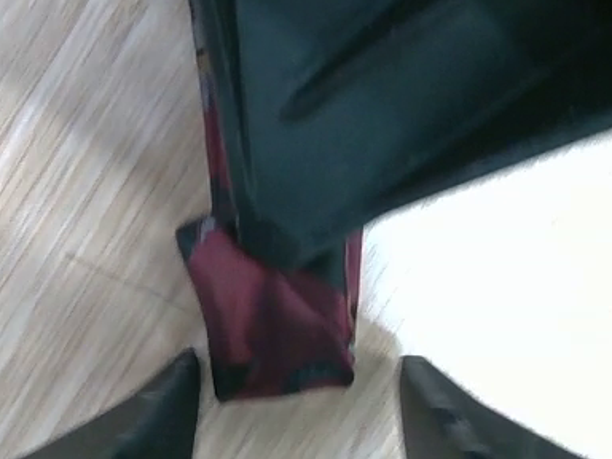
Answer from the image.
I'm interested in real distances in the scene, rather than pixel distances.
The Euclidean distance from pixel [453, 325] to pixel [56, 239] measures 10 centimetres.
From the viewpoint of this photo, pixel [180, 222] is 15 centimetres away.
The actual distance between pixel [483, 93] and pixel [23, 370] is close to 12 centimetres.
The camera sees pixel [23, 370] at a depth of 15 centimetres.
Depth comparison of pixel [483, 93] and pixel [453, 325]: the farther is pixel [453, 325].
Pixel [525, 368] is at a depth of 16 centimetres.
